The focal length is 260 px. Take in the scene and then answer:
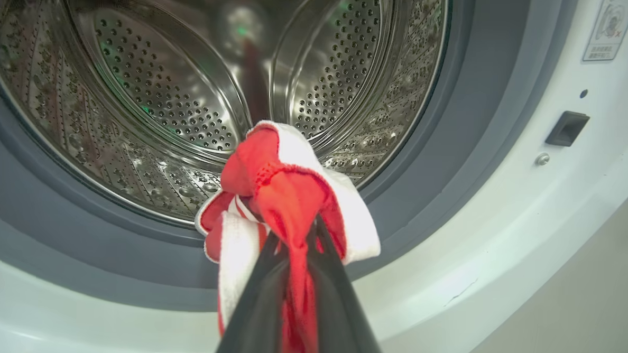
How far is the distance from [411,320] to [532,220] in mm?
123

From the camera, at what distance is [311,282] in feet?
0.242

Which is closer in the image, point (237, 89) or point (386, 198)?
point (386, 198)

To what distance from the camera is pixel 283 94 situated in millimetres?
429

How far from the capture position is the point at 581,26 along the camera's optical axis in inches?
4.10

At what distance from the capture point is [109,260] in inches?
6.62

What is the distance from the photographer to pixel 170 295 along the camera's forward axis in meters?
0.177

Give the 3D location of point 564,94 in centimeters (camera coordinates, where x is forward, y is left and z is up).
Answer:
(12.7, -12.7, 4.2)

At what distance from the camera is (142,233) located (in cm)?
20.3

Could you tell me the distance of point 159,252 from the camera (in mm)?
197

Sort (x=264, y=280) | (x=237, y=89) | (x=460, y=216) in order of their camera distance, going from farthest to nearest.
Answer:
(x=237, y=89) > (x=460, y=216) > (x=264, y=280)

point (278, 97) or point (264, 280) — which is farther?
point (278, 97)

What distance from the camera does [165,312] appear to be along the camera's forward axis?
0.573 ft

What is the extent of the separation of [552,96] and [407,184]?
92 millimetres

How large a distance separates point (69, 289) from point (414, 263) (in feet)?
0.742

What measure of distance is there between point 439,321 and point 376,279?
79 mm

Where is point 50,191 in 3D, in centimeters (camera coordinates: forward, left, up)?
(16.1, 17.8, -1.0)

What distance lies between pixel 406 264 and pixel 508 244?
3.03 inches

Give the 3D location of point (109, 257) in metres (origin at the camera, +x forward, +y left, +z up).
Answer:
(0.170, 0.143, -0.057)

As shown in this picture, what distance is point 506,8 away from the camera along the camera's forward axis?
116mm

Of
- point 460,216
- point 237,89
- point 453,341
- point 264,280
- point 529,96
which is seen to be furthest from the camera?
point 237,89

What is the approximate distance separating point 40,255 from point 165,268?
0.074 m
